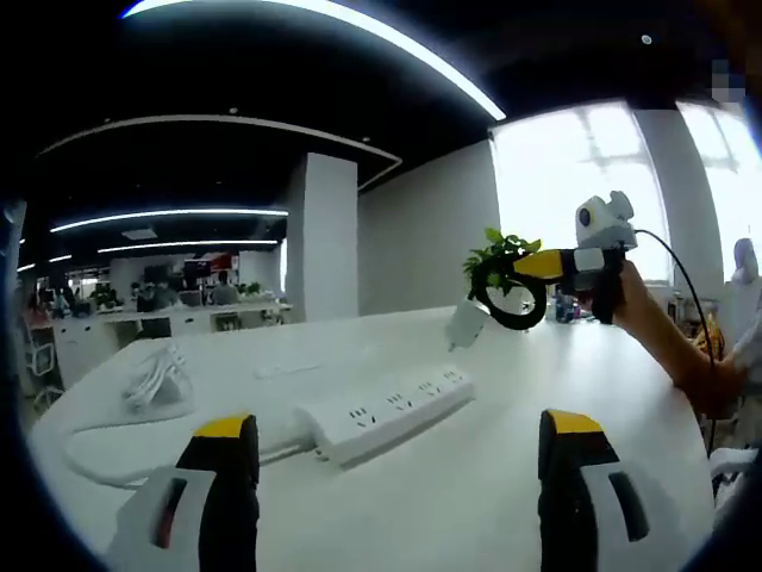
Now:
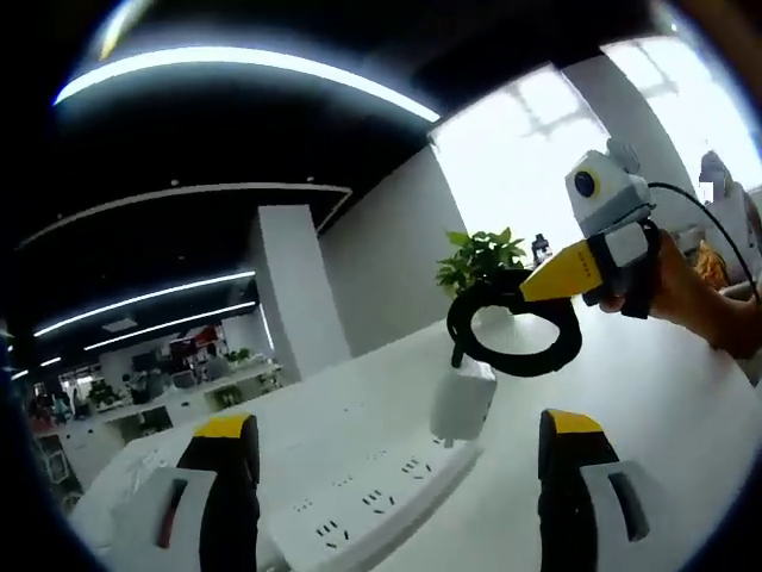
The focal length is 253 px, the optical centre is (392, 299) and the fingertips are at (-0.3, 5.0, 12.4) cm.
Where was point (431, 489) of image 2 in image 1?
[414, 417]
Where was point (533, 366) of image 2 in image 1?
[518, 322]
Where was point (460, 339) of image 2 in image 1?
[476, 288]
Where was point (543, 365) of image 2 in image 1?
[524, 323]
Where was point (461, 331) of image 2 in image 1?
[478, 286]
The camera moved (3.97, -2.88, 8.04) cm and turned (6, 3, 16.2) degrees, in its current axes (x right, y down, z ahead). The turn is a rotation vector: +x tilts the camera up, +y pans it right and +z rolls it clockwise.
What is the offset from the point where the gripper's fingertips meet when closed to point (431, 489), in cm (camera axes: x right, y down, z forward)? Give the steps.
In image 1: (414, 417)
Lens distortion: too large to triangulate
Depth by eye ≈ 15.6 cm
Right of the camera ≈ 3.1 cm
Down from the camera ≈ 15.0 cm
Offset = (right, down, depth) − fingertips = (3.1, 15.0, 15.6) − (-0.3, 5.0, 12.4) = (3.4, 10.0, 3.2) cm
Between the fingers? no
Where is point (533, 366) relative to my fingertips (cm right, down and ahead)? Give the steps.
In image 1: (518, 322)
Lens distortion: too large to triangulate
Depth by eye ≈ 14.2 cm
Right of the camera ≈ 9.2 cm
Down from the camera ≈ 4.4 cm
Offset = (right, down, depth) − fingertips = (9.2, 4.4, 14.2) − (-0.3, 5.0, 12.4) = (9.5, -0.6, 1.8) cm
Between the fingers? no
